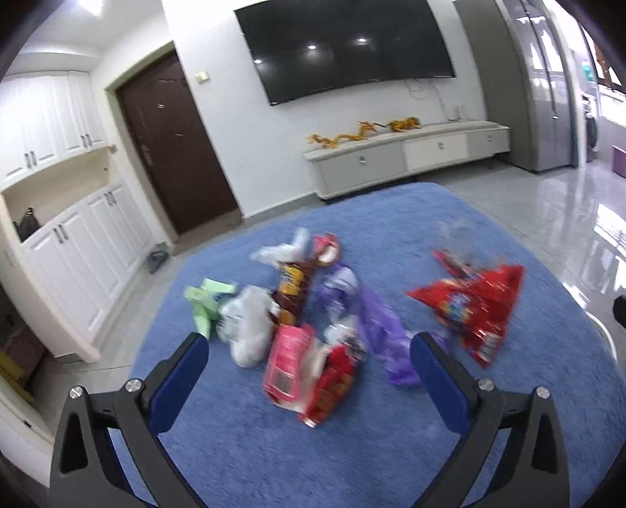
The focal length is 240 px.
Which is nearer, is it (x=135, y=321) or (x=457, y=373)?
(x=457, y=373)

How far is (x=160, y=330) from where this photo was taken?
1.088ft

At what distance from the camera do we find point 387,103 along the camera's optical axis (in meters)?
1.458

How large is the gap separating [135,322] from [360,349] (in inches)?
67.90

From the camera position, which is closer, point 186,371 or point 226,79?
point 186,371

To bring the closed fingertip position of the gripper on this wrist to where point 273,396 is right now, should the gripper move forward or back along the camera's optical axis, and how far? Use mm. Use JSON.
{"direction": "forward", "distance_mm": 51}

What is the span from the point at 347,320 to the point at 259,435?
0.142 meters

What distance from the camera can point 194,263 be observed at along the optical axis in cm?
48.8

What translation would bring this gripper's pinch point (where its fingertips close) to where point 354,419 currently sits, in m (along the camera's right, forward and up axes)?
(0.036, 0.027, -0.088)

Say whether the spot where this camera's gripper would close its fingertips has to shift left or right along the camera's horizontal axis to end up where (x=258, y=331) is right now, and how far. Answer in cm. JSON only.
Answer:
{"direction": "left", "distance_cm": 5.0}

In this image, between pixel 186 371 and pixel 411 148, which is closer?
pixel 186 371

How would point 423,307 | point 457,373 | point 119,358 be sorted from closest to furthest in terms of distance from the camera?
1. point 457,373
2. point 423,307
3. point 119,358

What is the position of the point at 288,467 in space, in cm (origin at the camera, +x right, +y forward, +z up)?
(-1.7, 13.5, -15.9)

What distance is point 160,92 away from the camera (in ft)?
5.300

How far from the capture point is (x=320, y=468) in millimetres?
129

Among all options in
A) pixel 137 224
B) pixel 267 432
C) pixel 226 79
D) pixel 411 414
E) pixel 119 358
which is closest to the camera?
pixel 411 414

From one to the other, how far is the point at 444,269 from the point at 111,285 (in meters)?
2.171

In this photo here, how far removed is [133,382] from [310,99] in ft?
5.932

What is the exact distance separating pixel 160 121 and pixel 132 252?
1368 millimetres

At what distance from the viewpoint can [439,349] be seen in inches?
3.39

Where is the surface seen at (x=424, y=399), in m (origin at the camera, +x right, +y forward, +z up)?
(0.090, 0.151, -0.108)

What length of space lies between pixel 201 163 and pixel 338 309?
242.8 cm

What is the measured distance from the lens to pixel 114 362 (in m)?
1.041

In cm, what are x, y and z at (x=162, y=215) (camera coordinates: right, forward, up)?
(-162.9, 226.6, 52.0)

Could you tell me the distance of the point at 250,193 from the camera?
1770mm

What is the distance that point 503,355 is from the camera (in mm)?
146

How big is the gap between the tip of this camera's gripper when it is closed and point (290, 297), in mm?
110
